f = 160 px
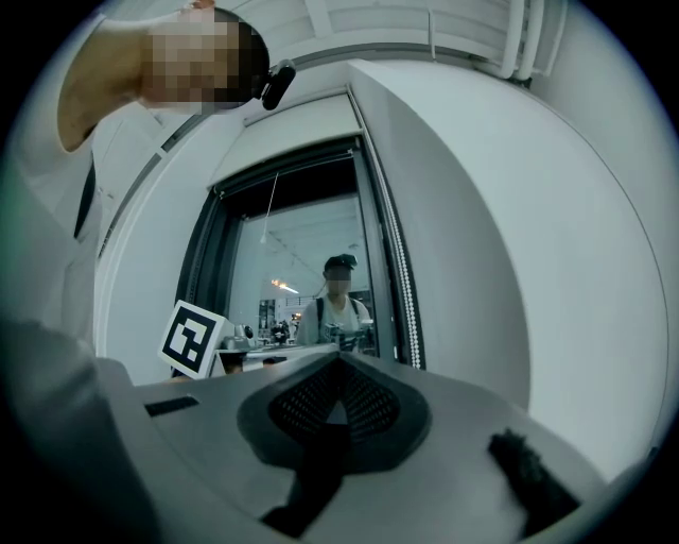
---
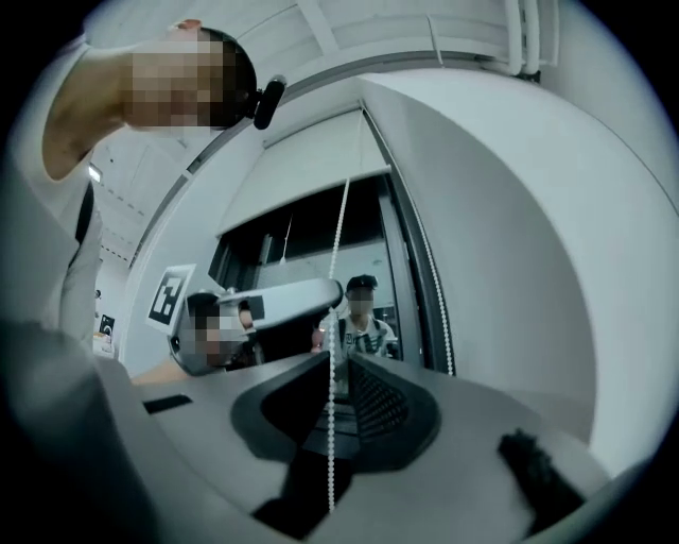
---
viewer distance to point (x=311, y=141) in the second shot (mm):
683
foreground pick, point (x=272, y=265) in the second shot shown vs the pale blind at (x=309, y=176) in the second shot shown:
pale blind at (x=309, y=176) in the second shot shown
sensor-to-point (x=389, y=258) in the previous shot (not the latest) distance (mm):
353
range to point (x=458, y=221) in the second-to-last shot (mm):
122
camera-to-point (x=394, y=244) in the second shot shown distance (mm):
362
